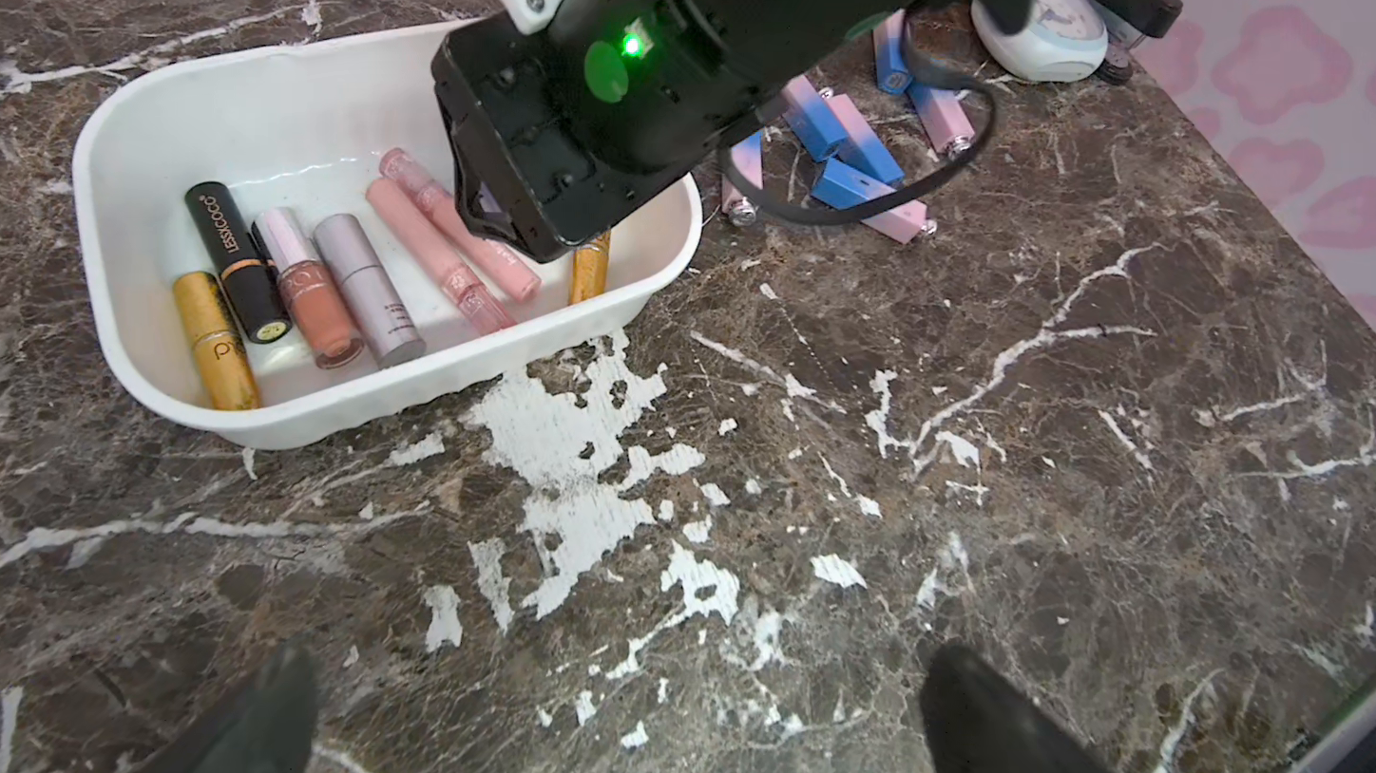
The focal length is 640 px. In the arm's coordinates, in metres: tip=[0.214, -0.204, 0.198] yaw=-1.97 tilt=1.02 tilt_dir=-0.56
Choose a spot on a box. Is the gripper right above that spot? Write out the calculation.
Box: at (125, 160)
Going straight down, the gripper lands at: (511, 700)
Offset right in the picture ≈ -0.182 m
Offset up in the picture ≈ 0.186 m
Picture right, in the arm's axes = (cos(yaw), sin(yaw)) = (cos(-1.97), sin(-1.97)) = (-0.389, -0.921)
Picture up, in the arm's axes = (-sin(yaw), cos(yaw)) = (0.921, -0.389)
Move = offset right × picture right + offset up × picture up = -0.182 × (-0.389, -0.921) + 0.186 × (0.921, -0.389) = (0.242, 0.095) m
Target = tip + move = (0.214, -0.204) + (0.242, 0.095) = (0.456, -0.109) m
Length of the move = √(0.242² + 0.095²) = 0.260 m
Lined up (within 0.02 m)? 0.260 ≥ 0.02, so no
